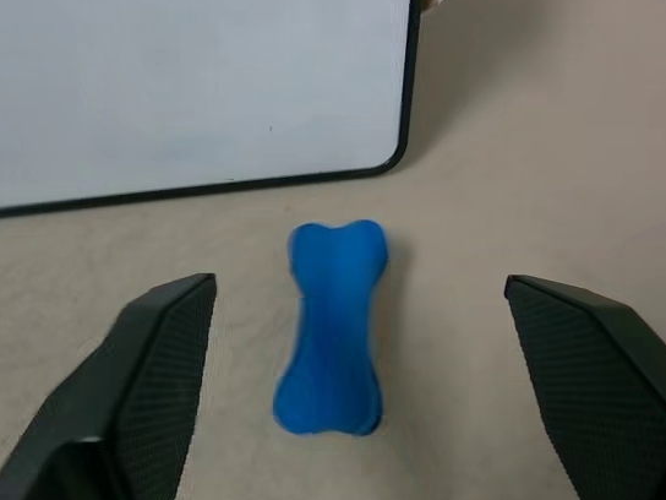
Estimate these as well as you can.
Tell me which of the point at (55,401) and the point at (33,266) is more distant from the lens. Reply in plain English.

Ranking the point at (55,401) and the point at (33,266) by depth, the farther comes out as the point at (33,266).

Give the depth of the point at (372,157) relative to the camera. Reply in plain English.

From the viewpoint of this photo, the point at (372,157) is 20.9 centimetres away.

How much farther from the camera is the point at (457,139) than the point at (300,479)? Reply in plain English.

Compared with the point at (300,479), the point at (457,139) is farther from the lens by 7.3 centimetres.

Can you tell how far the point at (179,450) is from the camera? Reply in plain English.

Seen from the camera, the point at (179,450) lies at a depth of 7.7 centimetres.

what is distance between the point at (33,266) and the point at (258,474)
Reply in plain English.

The estimated distance from the point at (258,474) to the point at (33,266) is 12.1 centimetres.

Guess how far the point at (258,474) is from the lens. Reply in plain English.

The range from the camera to the point at (258,474) is 15.4 centimetres.

